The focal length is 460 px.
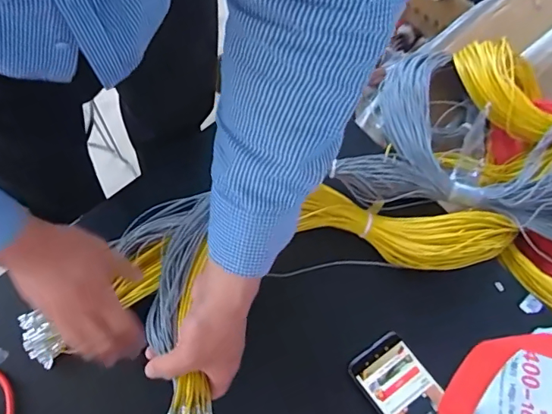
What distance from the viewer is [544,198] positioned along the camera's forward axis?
0.639m

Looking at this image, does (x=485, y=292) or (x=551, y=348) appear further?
(x=485, y=292)

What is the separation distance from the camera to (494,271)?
612mm

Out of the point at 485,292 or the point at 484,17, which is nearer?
the point at 485,292

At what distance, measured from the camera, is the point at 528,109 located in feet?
2.171

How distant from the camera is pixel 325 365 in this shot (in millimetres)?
543

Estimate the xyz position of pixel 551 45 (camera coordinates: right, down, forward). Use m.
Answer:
(0.435, -0.256, 0.783)

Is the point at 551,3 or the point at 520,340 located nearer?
the point at 520,340

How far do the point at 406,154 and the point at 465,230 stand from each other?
125mm

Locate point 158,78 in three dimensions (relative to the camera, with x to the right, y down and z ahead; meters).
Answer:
(-0.226, -0.244, 0.874)

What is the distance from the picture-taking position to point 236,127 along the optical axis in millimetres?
346

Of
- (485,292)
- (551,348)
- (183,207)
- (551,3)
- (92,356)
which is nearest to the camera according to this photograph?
(551,348)

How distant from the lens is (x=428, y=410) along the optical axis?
523 mm

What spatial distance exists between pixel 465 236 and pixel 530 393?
185mm

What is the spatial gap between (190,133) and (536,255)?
2.019 ft

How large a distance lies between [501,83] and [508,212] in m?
0.193

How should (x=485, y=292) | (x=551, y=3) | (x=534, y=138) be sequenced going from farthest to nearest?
1. (x=551, y=3)
2. (x=534, y=138)
3. (x=485, y=292)

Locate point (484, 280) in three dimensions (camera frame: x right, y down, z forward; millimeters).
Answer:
(264, 95, 604)

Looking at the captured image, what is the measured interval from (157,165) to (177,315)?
551 millimetres

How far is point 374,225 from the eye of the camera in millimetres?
586

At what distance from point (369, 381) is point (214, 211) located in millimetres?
299

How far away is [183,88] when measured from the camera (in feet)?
2.825

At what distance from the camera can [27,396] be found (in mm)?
494
